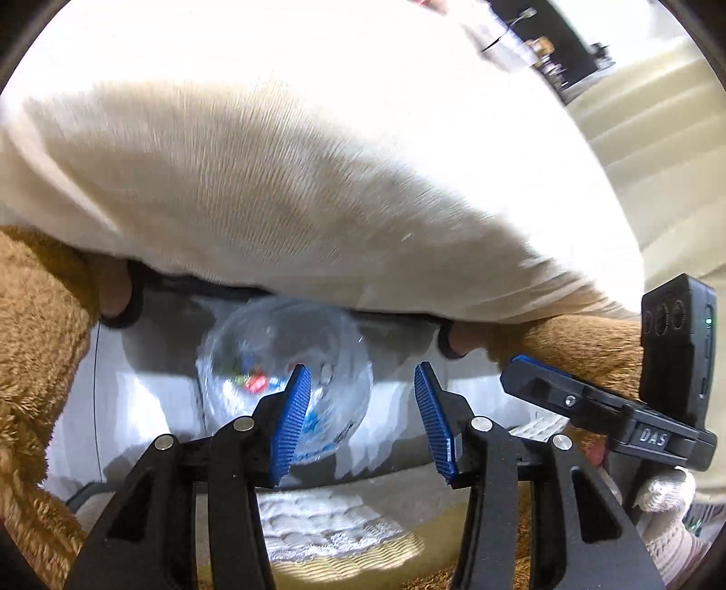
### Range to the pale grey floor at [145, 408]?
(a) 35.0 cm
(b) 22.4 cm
(a)

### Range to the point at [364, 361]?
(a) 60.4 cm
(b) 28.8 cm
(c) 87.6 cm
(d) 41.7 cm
(d)

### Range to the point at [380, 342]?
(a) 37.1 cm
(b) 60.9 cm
(b)

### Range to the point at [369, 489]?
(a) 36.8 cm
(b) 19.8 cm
(a)

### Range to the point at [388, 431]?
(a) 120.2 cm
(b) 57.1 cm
(b)

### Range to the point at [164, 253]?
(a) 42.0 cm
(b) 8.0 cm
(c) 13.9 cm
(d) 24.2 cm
(c)

